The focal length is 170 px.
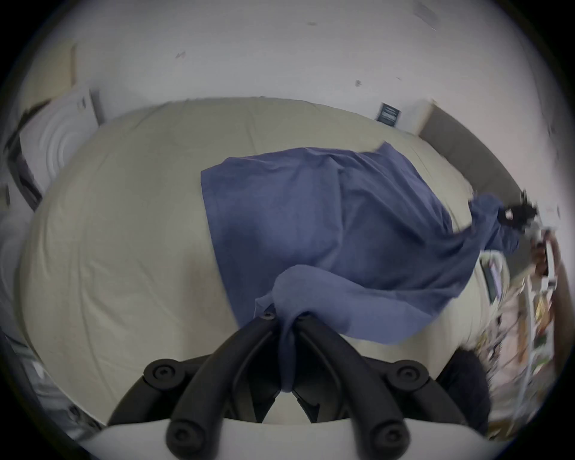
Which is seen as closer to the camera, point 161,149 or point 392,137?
point 161,149

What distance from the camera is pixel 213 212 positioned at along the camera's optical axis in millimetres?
231

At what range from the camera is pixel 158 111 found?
426 millimetres

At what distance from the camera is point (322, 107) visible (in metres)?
0.699

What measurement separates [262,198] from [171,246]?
0.493ft

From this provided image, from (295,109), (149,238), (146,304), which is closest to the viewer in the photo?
(146,304)

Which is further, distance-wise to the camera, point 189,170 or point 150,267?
point 189,170

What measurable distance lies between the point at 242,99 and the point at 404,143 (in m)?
0.823

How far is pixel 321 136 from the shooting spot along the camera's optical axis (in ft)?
1.456

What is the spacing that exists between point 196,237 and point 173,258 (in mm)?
42

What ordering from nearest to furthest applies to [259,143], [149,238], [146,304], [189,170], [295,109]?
[146,304] < [149,238] < [189,170] < [259,143] < [295,109]

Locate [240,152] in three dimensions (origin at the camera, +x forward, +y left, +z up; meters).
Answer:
(0.322, 0.099, 0.162)

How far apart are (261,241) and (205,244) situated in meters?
0.074

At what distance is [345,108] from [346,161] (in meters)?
0.765

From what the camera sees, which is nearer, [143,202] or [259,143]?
[143,202]

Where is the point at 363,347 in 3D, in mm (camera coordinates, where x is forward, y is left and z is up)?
(170, -96, -149)

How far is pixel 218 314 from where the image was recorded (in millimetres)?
164

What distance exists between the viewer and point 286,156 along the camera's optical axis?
0.324 metres

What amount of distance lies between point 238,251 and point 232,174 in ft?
0.463

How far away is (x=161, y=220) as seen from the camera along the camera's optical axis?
0.205m

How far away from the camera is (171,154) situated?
28.7 centimetres

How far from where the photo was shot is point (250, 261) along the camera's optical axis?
8.05 inches

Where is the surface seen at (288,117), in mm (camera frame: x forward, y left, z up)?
(492, -1, 379)
